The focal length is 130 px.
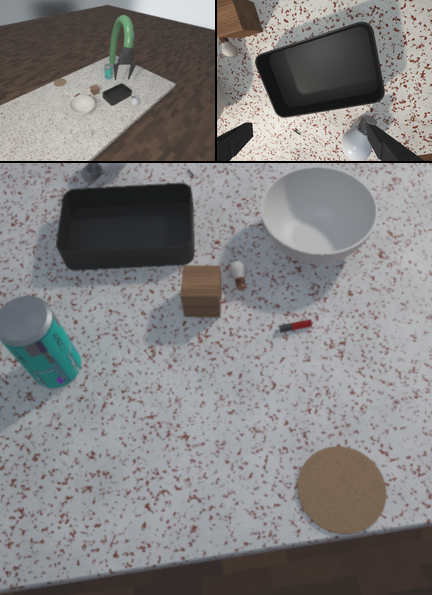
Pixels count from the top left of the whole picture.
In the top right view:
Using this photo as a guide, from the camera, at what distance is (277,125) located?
299 mm

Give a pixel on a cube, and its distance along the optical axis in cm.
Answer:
(233,18), 19.2 cm

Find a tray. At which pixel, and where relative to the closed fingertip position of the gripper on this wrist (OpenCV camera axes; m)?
(323, 72), offset (0.010, -0.055, 0.136)

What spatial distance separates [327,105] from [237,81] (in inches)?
8.11

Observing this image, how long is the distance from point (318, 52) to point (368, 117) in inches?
5.64

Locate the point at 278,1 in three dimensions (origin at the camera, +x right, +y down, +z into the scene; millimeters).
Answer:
(-79, -136, 222)

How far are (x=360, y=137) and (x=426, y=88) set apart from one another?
138 mm

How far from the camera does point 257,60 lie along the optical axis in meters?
0.218

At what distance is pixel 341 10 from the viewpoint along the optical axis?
0.209 meters

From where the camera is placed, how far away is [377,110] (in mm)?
246

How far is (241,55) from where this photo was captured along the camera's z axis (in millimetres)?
264

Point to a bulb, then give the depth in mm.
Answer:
(358, 140), 219 mm

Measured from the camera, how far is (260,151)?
0.334 meters

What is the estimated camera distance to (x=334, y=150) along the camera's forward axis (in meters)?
0.291

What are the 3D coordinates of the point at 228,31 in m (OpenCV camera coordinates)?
(-0.148, -0.075, 0.200)

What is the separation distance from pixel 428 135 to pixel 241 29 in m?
0.366

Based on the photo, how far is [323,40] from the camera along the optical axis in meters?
0.224
